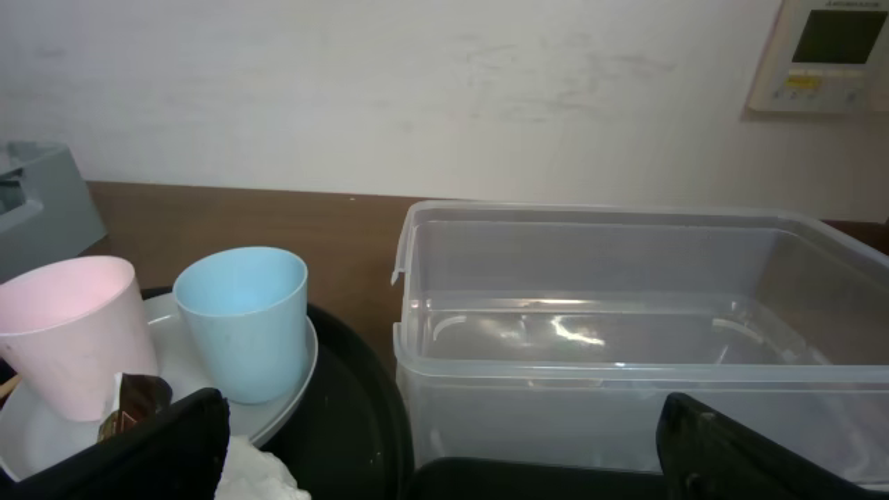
**Question:** If you're looking at the blue cup at <239, 290> in the image and want to look at the pink cup at <75, 339> next, which way do you shift your gaze, right or left?
**Answer:** left

**Question:** From the middle of the image, which direction, left or right, should a sideways sweep go so that it reaches the border having never met the pink cup at <75, 339>?
**Answer:** right

**Question:** To keep a napkin apart from the blue cup at <239, 290>, which side of the photo, right or left, should it be placed on?
**Answer:** right

